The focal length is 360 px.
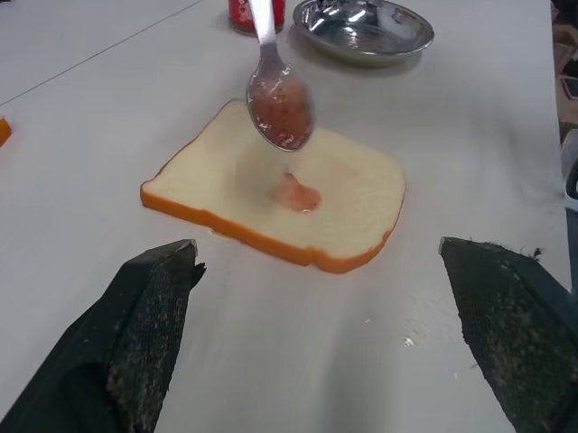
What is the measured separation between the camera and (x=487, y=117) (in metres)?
0.31

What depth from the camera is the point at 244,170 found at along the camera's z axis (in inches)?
8.68

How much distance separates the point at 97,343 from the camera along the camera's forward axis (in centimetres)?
5.7

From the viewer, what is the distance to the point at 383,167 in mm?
231

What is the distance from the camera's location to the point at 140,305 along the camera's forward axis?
66 mm

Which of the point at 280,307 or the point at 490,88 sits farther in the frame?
the point at 490,88

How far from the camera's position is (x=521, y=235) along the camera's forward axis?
220mm

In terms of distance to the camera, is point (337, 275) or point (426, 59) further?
point (426, 59)

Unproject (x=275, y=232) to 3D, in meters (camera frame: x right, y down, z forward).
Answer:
(-0.007, 0.007, 0.192)

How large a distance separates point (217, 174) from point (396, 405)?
154 millimetres

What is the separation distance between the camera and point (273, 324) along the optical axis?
0.558 feet

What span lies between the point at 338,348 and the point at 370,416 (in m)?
0.03

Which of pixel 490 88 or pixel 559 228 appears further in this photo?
pixel 490 88

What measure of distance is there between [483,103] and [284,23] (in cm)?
22.1

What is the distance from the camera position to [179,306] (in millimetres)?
88

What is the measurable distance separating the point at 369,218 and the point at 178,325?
0.14 meters

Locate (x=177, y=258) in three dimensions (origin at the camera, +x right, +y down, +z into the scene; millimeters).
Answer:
(-27, 10, 87)

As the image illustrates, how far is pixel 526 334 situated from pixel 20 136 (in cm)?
29.2

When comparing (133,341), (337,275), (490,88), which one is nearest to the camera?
(133,341)

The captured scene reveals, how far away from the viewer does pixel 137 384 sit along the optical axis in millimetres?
64

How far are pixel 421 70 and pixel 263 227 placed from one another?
26.5 centimetres

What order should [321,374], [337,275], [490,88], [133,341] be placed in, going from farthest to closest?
[490,88]
[337,275]
[321,374]
[133,341]

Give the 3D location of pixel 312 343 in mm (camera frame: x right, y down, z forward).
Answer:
(11, 58, 165)
